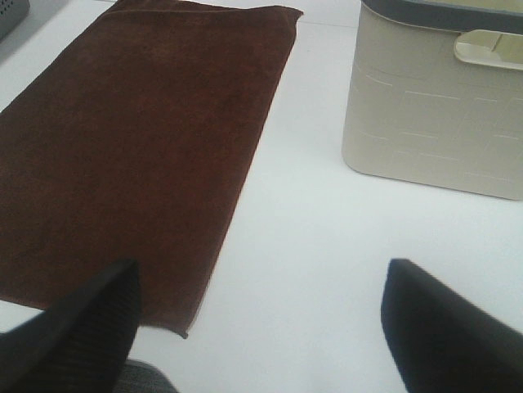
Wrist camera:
Determine the left-right offset of the beige bin at (437, 115) from the fingertips. Round it. For the beige bin at (437, 115): 17cm right.
remaining end effector advance to the beige bin at (437, 115)? Round it. Around 28cm to go.
